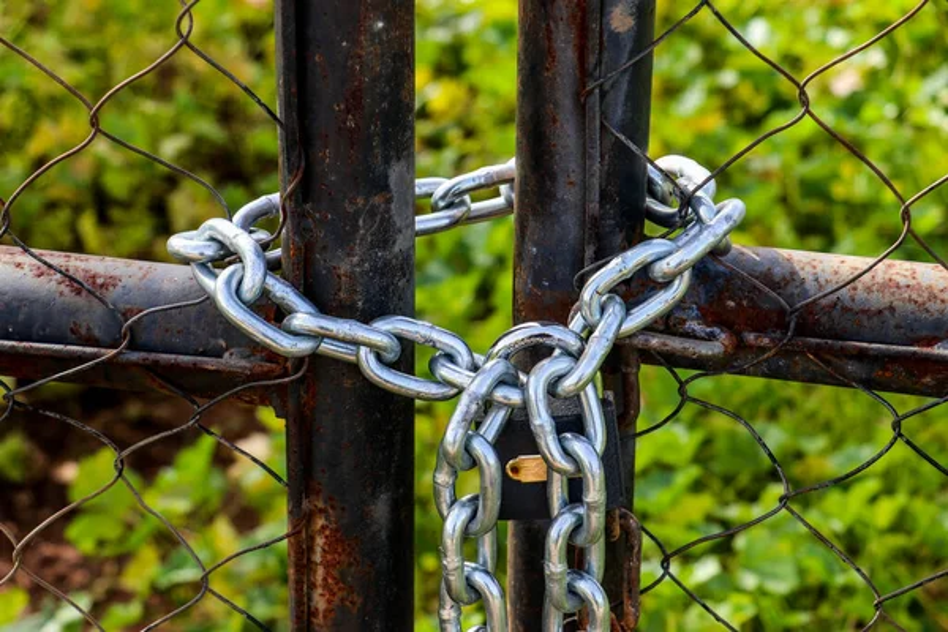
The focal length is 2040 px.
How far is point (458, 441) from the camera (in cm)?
79.6
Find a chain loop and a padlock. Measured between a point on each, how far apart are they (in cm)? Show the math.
Chain loop: at (422, 338), depth ≈ 82.7 cm
Padlock: at (534, 466), depth ≈ 82.5 cm
Difference in the image plane ≈ 6.9 cm
Depth difference = 82.7 − 82.5 = 0.2 cm
Straight-line distance = √(difference in the image plane² + depth difference²) = √(6.9² + 0.2²) = 6.9 cm
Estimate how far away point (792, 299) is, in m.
0.851
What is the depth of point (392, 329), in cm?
83.3
